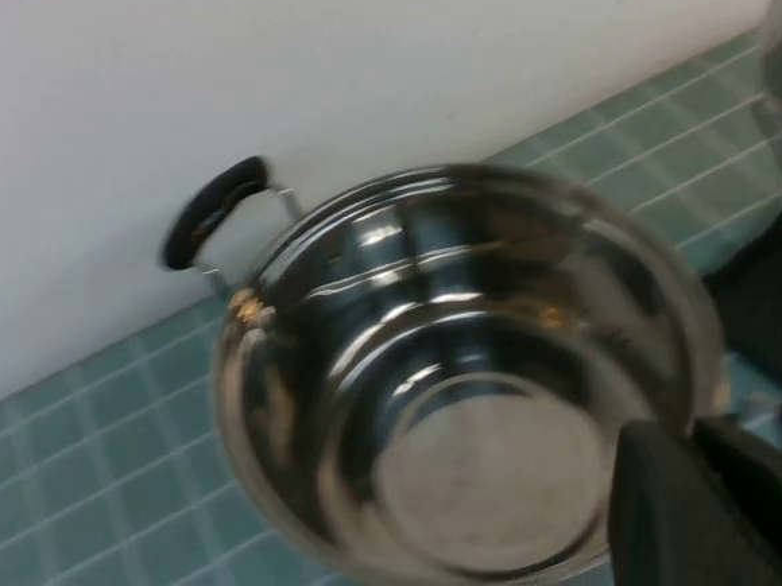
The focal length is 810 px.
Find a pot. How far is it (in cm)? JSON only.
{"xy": [440, 350], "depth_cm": 52.8}
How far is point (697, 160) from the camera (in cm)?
60.7
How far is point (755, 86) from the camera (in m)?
0.641
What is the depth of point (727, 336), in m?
0.510
